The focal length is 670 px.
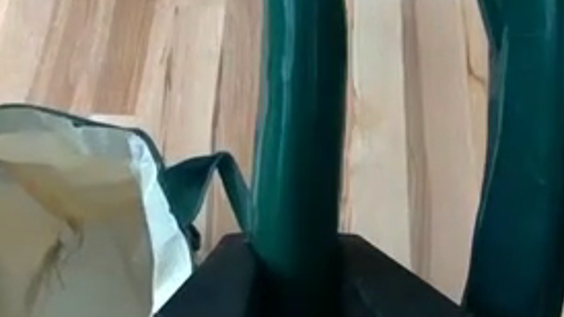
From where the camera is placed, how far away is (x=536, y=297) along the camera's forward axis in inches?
3.43

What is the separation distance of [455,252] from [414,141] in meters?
0.08

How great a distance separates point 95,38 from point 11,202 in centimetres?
19.6

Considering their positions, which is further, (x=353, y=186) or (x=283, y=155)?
(x=353, y=186)

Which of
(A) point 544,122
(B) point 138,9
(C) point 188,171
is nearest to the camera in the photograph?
(A) point 544,122

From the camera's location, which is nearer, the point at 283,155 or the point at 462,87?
the point at 283,155

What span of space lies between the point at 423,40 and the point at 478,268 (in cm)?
43.5

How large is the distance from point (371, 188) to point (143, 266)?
0.16 metres

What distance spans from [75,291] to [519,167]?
0.37 metres

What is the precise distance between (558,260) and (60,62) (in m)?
0.47

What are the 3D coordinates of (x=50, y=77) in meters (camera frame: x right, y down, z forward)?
(-0.175, -0.061, 0.490)

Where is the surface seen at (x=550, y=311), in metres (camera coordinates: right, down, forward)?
(0.034, 0.020, 0.088)

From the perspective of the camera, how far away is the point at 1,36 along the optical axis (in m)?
0.51

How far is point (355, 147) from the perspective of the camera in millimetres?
462

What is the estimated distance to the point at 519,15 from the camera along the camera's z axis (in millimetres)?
87

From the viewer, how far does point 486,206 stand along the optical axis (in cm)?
9.0

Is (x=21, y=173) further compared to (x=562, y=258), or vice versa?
(x=21, y=173)

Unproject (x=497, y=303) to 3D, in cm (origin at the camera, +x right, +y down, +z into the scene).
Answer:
(2.8, 1.9, 9.0)

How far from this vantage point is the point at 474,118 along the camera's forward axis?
0.47 m

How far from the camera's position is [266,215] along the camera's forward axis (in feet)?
0.31

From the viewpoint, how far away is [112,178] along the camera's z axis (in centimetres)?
33.4

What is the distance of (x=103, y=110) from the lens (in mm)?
477

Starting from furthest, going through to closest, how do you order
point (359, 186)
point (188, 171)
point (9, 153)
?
point (359, 186)
point (9, 153)
point (188, 171)
